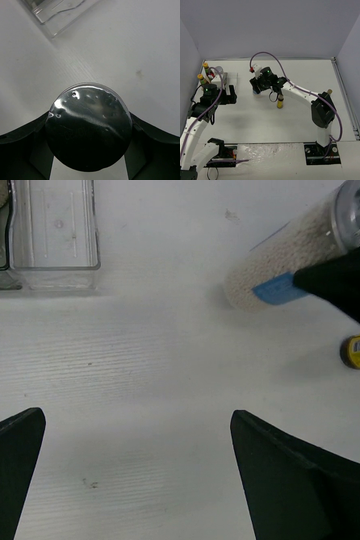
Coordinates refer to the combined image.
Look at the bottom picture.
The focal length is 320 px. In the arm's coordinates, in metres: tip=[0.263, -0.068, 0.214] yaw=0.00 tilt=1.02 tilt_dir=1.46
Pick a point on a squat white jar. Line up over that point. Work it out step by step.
Squat white jar: at (280, 265)
Spot straight below the gripper: (112, 416)
Offset right in the picture ~ 0.111 m
Offset up in the picture ~ 0.110 m
Picture right, in the arm's axes = (cos(yaw), sin(yaw)) = (cos(0.00), sin(0.00)) = (1.000, 0.000)
Picture up, in the arm's axes = (-sin(yaw), cos(yaw)) = (0.000, 1.000)
Move = offset right * picture right + offset up * picture up = 0.111 * (1.000, 0.000) + 0.110 * (0.000, 1.000) = (0.111, 0.110) m
New position = tip + move = (0.263, -0.068) + (0.111, 0.110) = (0.374, 0.042) m
Length of the move = sqrt(0.111**2 + 0.110**2) = 0.156 m
Lined up before moving (within 0.02 m)? 0.156 >= 0.02, so no
